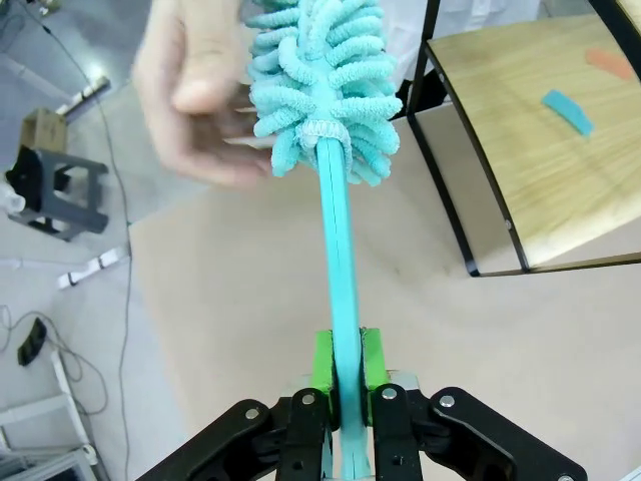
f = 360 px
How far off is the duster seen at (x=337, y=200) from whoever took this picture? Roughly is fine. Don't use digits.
thirteen centimetres
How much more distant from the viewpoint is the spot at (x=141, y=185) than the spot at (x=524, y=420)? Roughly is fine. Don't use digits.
one hundred thirteen centimetres
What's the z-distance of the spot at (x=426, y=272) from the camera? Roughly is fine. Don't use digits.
forty centimetres
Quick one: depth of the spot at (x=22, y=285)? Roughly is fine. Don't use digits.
one hundred forty-nine centimetres
